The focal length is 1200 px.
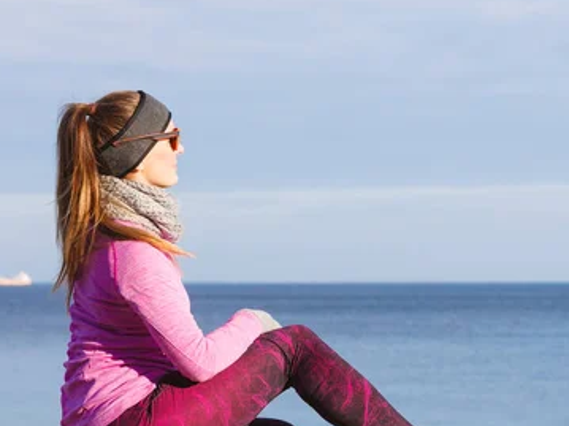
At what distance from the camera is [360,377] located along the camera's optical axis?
4.06 meters

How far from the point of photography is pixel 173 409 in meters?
3.89

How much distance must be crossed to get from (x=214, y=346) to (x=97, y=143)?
0.81 metres

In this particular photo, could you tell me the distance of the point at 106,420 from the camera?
3.91 metres

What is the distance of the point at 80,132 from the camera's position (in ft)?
13.2

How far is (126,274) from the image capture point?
3798 mm

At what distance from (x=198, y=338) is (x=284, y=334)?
1.33 feet

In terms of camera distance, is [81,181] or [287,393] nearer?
[81,181]

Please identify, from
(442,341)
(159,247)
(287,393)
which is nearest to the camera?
(159,247)

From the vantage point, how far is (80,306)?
4029 millimetres

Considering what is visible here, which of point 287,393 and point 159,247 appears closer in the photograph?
point 159,247

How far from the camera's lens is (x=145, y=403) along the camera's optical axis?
12.9ft

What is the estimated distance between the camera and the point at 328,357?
407 centimetres

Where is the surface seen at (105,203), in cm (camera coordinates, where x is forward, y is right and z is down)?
(398, -59, -3)

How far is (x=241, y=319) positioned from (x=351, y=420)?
1.67ft

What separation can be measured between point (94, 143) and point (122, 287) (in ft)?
1.85

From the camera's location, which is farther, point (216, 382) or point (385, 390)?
point (385, 390)

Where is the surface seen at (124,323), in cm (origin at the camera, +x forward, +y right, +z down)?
(395, -52, 36)

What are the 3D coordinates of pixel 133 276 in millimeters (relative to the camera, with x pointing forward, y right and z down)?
(3789, -473, 199)

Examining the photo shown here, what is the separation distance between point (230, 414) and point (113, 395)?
0.39 m

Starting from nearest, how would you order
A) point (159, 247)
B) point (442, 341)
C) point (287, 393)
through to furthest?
point (159, 247)
point (287, 393)
point (442, 341)

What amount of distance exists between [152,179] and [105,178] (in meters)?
0.17

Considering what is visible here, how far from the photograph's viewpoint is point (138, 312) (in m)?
3.78
